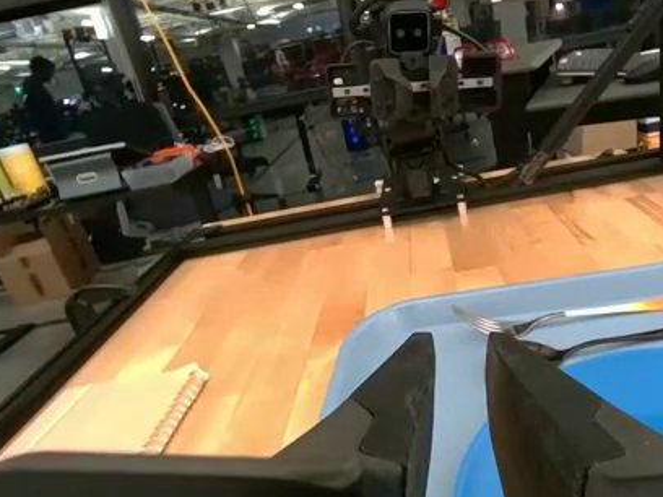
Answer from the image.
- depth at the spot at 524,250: 56.5 centimetres
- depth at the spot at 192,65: 338.6 centimetres
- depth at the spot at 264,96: 340.1 centimetres
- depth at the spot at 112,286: 67.2 centimetres
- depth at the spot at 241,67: 336.6 centimetres
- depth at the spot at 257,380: 44.7 centimetres
